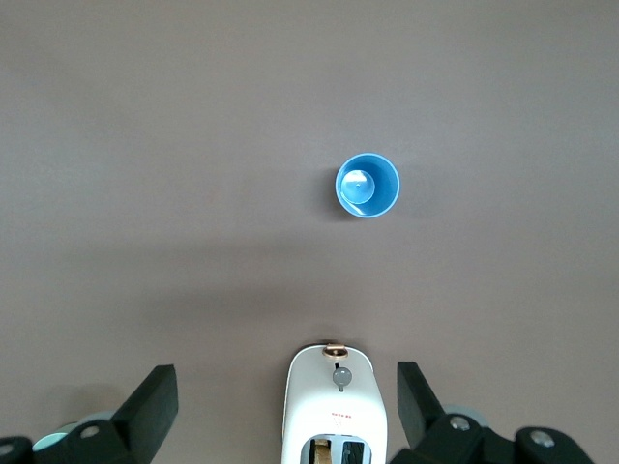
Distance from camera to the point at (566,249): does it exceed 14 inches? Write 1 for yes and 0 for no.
1
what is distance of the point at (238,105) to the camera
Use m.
0.574 metres
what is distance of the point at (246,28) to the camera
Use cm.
56.1 centimetres
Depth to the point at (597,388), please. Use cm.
62.5 centimetres
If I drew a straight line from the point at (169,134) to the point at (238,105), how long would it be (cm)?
11.6 centimetres
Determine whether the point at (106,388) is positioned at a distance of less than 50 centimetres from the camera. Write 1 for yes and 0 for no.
0
